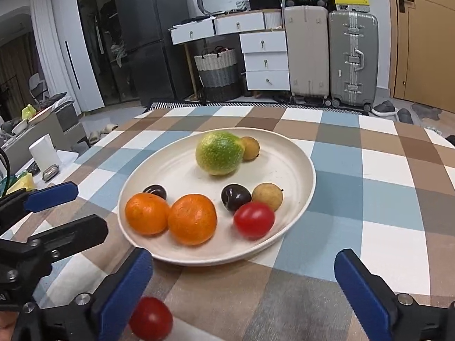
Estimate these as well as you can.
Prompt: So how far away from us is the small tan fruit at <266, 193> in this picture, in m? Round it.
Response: Approx. 0.19 meters

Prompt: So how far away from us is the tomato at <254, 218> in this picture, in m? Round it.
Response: Approx. 0.17 meters

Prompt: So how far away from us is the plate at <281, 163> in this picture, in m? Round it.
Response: Approx. 0.25 meters

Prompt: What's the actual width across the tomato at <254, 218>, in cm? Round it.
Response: Approx. 3 centimeters

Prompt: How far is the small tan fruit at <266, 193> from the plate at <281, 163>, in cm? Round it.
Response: Approx. 7 centimeters

